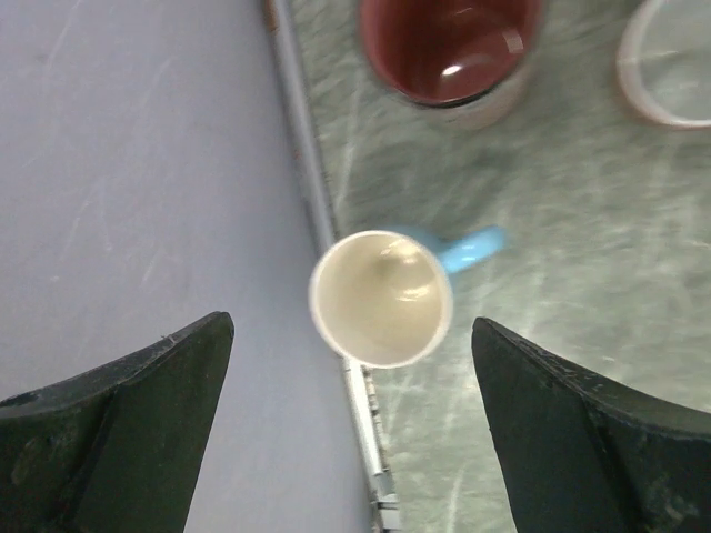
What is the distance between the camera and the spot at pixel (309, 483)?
Estimated at 33.8 cm.

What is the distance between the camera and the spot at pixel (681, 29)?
Estimated at 26.3 cm.

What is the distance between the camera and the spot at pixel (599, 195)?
Estimated at 29.5 cm.

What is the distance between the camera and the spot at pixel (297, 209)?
Estimated at 38.0 cm.

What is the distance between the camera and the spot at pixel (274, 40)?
Estimated at 38.6 cm.

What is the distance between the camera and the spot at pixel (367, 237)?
Estimated at 24.9 cm.

